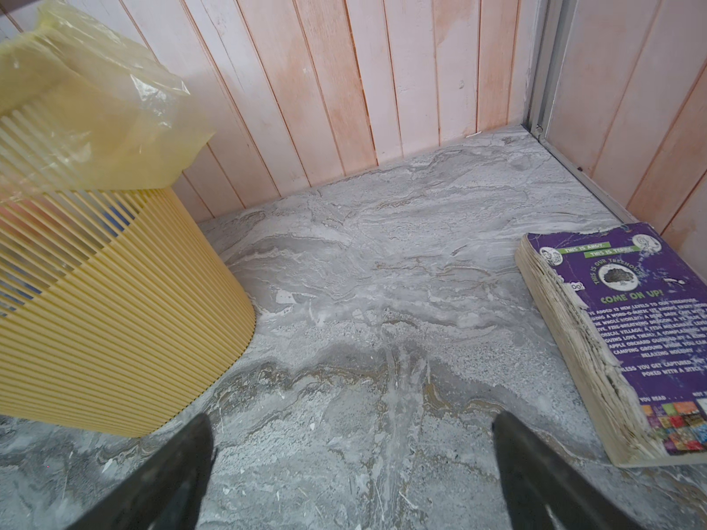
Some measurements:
I'd like the distance from the camera to the purple book seen at (665, 330). Answer in inches.
9.6 in

From this vantage point, how far off is the bin seen at (86, 299)? Answer in inches.
8.5 in

The point at (112, 423) is how far from the camera? Answer in inches.
11.5 in

Would you say the point at (401, 196) lies more than 10 in from where the camera is? (yes/no)
yes

